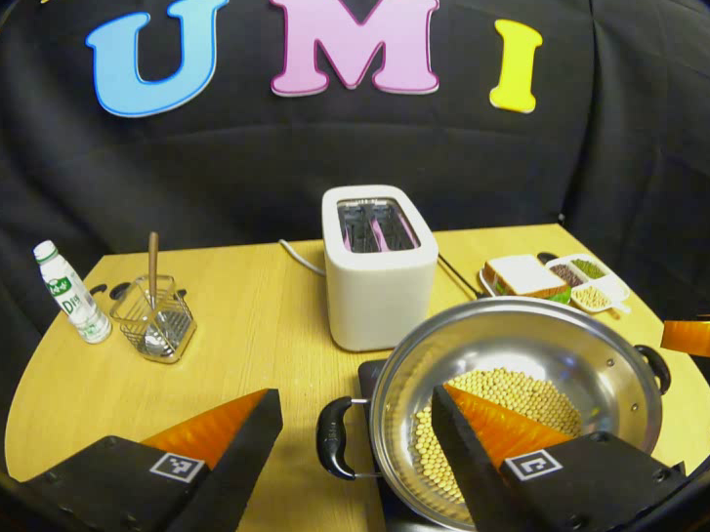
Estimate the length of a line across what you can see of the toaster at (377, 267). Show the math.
Real size ≈ 11.7 cm
Edge pixels: (324, 270), (437, 264)
Size in pixels = √((437 − 324)² + (270 − 264)²) = 113 px
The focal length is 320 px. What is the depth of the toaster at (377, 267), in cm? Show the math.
Depth = focal length × real size / size in pixels = 320 × 11.7 / 113 = 33.1 cm
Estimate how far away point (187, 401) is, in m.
0.318
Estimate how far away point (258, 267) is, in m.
0.568
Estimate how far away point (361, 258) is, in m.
0.318
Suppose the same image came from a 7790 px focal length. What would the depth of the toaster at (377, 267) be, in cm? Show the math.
Depth = focal length × real size / size in pixels = 7790 × 11.7 / 113 = 806.6 cm
